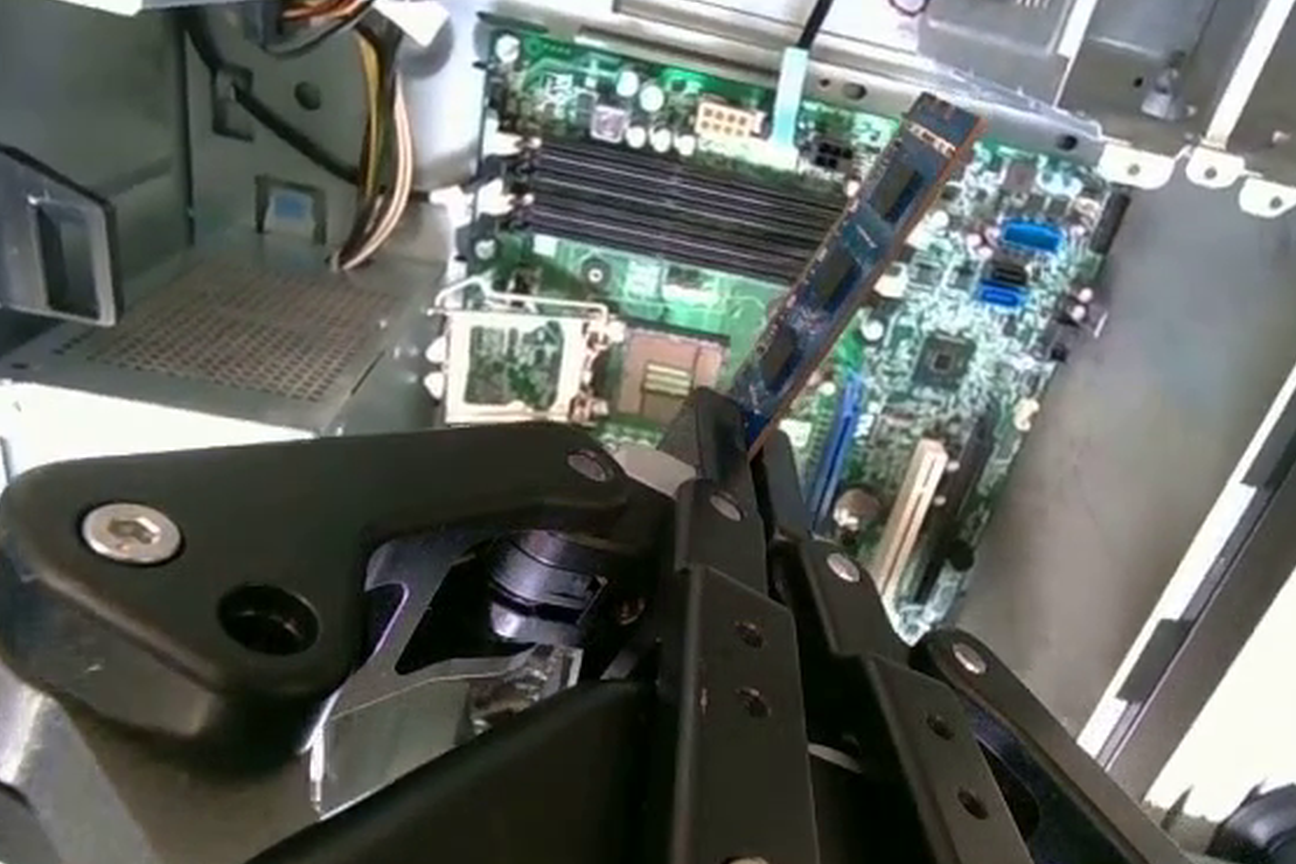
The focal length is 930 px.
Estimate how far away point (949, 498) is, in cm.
41.1
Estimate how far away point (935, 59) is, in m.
0.315
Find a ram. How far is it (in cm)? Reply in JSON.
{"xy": [869, 239], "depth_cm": 14.3}
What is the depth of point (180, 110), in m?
0.336
